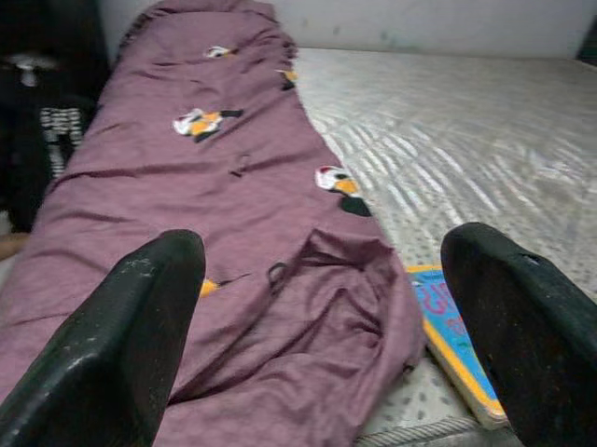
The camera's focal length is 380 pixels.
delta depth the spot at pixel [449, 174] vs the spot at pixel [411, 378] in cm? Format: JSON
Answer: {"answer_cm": 32.3}
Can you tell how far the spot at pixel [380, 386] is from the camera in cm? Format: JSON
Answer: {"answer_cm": 27.1}
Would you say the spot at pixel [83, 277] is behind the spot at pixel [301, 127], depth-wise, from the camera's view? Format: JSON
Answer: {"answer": false}
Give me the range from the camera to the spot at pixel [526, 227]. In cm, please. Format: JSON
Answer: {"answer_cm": 54.8}
